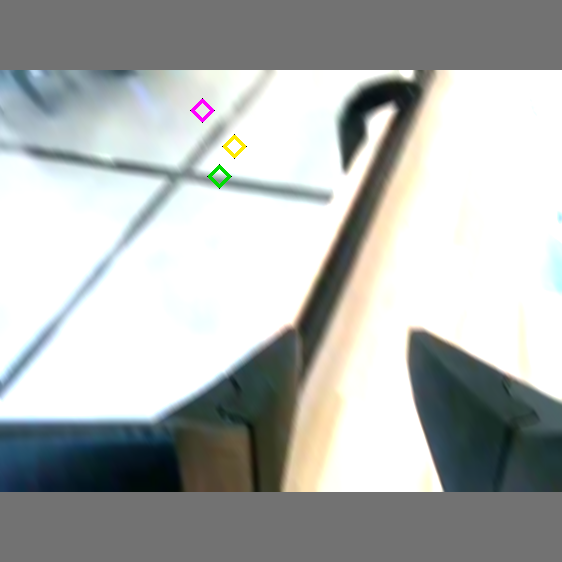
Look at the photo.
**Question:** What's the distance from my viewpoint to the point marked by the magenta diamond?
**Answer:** around 2.40 m

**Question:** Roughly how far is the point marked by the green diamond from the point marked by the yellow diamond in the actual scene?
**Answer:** around 0.24 m

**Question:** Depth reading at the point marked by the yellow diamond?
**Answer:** around 2.10 m

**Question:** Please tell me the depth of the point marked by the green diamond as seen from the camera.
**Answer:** around 1.97 m

